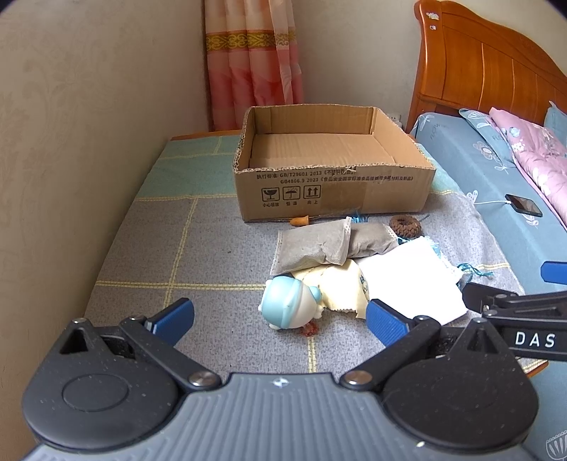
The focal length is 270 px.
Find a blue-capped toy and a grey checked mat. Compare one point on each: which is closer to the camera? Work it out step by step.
Blue-capped toy: pixel (289, 307), depth ≈ 20.9 cm
Grey checked mat: pixel (149, 248), depth ≈ 30.8 cm
Comparison: 20.9 < 30.8
Closer: blue-capped toy
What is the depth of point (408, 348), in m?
0.072
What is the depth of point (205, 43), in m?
0.696
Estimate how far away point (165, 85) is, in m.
0.473
